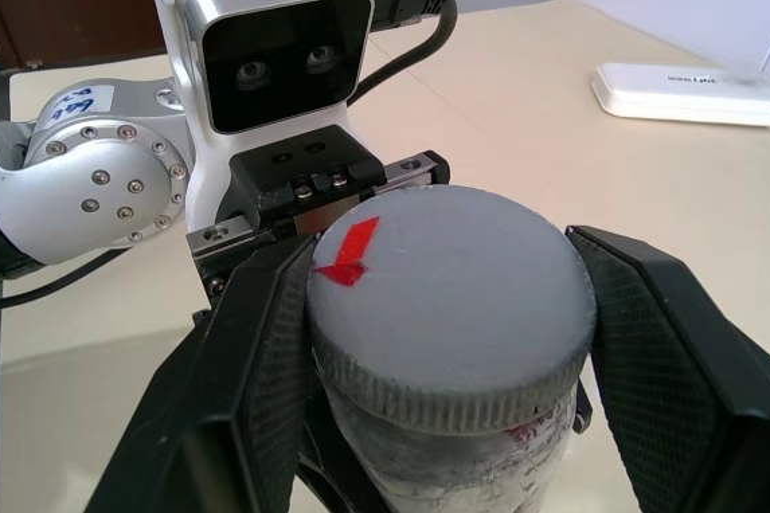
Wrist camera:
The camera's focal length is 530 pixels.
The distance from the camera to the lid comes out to 84 mm.
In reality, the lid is 45 mm wide.
